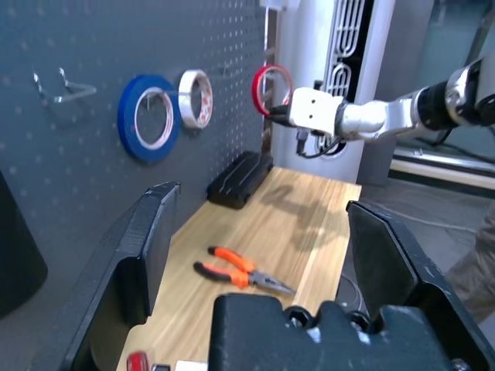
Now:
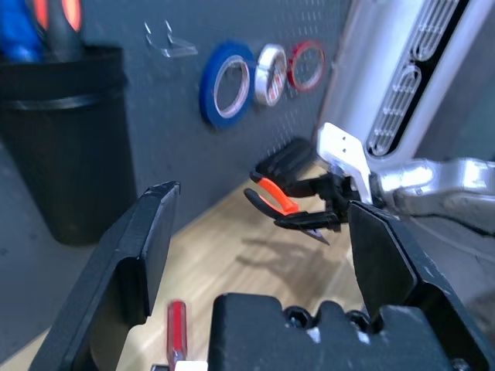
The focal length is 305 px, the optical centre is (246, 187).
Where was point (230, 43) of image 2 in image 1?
[141, 76]
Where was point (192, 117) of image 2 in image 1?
[116, 157]
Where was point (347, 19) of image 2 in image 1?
[268, 31]
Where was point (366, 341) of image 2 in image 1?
on the gripper
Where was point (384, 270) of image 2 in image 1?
on the gripper
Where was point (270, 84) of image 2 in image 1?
[199, 107]
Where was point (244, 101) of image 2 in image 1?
[171, 129]
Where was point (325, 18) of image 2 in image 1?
[243, 34]
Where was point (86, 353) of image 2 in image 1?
on the gripper
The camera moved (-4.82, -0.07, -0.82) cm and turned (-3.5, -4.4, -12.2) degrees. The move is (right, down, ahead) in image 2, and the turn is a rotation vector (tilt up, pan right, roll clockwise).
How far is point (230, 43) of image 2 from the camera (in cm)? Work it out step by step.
Same point in image 1: (141, 76)
Lens distortion: small
Corrected for the turn = (141, 76) rotated by (3.5, 4.4, 12.2) degrees = (192, 39)
Disparity in x = 192 - 230 = -38 px
Pixels from centre = 192 - 246 = -54 px
Depth = (focal length * move right - pixels from centre * move ahead) / disparity = (305 * (-4.82) - (-54) * (-0.82)) / (-38) = (-1470.1 - 44.28) / (-38) = -1514.38 / (-38) = 39.9 cm
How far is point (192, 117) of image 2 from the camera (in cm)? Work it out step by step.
Same point in image 1: (116, 157)
Lens distortion: small
Corrected for the turn = (116, 157) rotated by (3.5, 4.4, 12.2) degrees = (152, 115)
Disparity in x = 152 - 192 = -40 px
Pixels from centre = 152 - 246 = -94 px
Depth = (focal length * move right - pixels from centre * move ahead) / disparity = (305 * (-4.82) - (-94) * (-0.82)) / (-40) = (-1470.1 - 77.08) / (-40) = -1547.18 / (-40) = 38.7 cm
